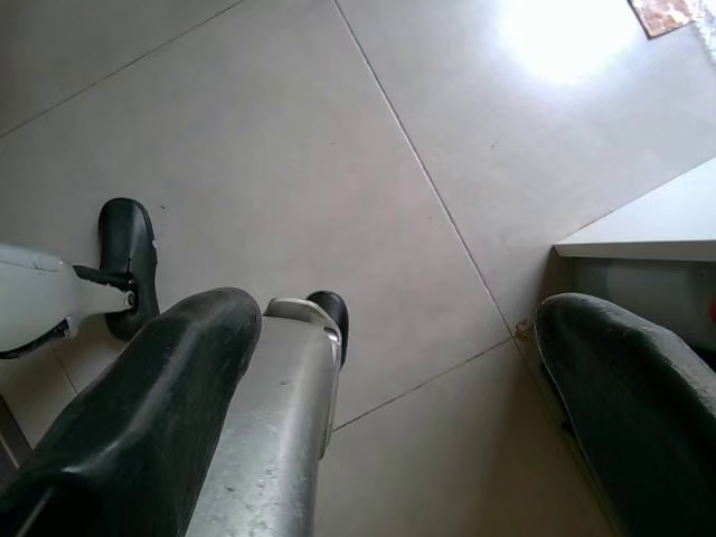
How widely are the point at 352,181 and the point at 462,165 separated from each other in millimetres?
153

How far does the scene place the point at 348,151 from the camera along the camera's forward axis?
613mm

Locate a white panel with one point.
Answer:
(649, 224)

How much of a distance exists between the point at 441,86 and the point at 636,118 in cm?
27.2

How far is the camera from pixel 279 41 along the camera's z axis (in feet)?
1.977

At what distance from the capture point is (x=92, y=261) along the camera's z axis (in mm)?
626

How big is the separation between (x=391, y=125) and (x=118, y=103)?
37.3 centimetres

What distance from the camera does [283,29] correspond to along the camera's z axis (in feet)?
1.974

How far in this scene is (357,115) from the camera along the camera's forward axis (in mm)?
611

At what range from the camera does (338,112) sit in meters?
0.610

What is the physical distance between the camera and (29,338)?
0.379 m

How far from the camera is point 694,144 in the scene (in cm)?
61.4

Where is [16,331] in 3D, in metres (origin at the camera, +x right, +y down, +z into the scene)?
(-0.277, 0.055, 0.359)

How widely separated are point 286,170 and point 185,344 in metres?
0.565

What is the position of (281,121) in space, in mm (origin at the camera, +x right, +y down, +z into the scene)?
(-105, -194, 609)
